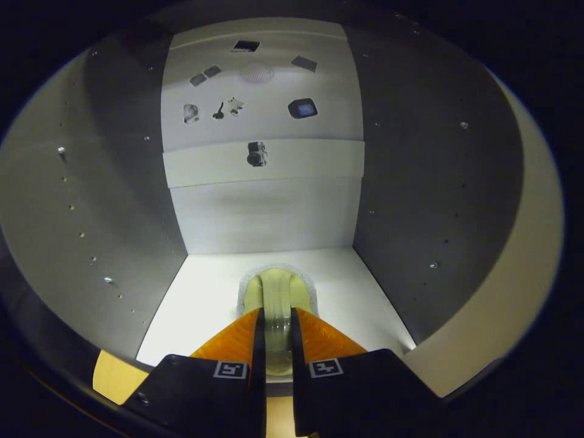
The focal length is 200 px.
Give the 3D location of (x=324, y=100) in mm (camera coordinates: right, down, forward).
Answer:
(57, -222, 268)

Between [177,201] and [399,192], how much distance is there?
1.168 feet

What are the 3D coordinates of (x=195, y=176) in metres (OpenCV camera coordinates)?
(-0.159, -0.084, 0.298)

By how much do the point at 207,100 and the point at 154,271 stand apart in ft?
1.045

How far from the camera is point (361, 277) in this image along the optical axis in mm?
312

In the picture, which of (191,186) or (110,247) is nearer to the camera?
(110,247)

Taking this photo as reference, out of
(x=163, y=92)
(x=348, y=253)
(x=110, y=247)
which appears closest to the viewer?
(x=110, y=247)

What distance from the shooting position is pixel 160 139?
0.258 metres

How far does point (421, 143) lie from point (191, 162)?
329 millimetres

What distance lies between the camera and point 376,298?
0.875ft

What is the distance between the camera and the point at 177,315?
8.69 inches

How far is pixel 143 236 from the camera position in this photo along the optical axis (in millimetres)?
223

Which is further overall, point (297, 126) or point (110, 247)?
point (297, 126)

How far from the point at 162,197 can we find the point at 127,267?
5.92 inches

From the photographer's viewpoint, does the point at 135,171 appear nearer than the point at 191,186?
Yes

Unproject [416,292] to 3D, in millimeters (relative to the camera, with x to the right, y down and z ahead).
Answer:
(161, 104, 203)

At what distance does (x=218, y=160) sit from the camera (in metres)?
0.293

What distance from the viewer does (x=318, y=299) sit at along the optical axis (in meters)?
0.270

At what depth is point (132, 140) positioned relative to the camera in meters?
0.185

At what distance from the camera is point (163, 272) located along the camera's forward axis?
26.2 cm

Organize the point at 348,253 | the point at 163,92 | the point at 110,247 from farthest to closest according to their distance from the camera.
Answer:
the point at 348,253, the point at 163,92, the point at 110,247

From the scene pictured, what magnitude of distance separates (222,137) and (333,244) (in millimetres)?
306

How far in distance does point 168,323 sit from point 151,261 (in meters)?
0.108
